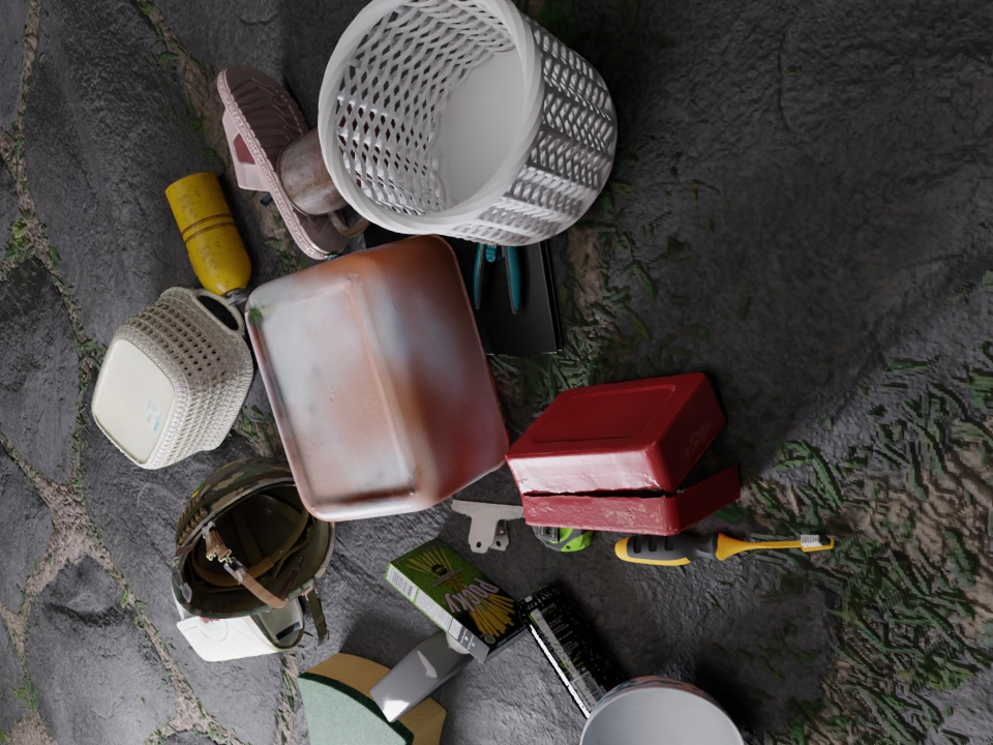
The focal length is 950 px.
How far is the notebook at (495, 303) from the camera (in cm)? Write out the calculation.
Edges: (363, 243), (552, 259)
Physical span across the view ≈ 19.4 cm
Span in the image = √((552 − 363)² + (259 − 243)²) = 190 px
Depth = focal length × physical span ÷ span in the image = 950 × 19.4 ÷ 190 = 97.0 cm
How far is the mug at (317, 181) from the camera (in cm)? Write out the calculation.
Edges: (295, 140), (349, 238)
Physical span across the view ≈ 11.9 cm
Span in the image = √((349 − 295)² + (238 − 140)²) = 112 px
Depth = focal length × physical span ÷ span in the image = 950 × 11.9 ÷ 112 = 100.9 cm
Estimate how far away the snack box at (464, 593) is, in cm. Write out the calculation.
Edges: (408, 552), (510, 644)
Physical span across the view ≈ 15.0 cm
Span in the image = √((510 − 408)² + (644 − 552)²) = 137 px
Depth = focal length × physical span ÷ span in the image = 950 × 15.0 ÷ 137 = 104.0 cm
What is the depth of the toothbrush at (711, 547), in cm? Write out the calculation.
Edges: (614, 549), (833, 549)
Physical span across the view ≈ 19.2 cm
Span in the image = 833 − 614 = 219 px
Depth = focal length × physical span ÷ span in the image = 950 × 19.2 ÷ 219 = 83.3 cm
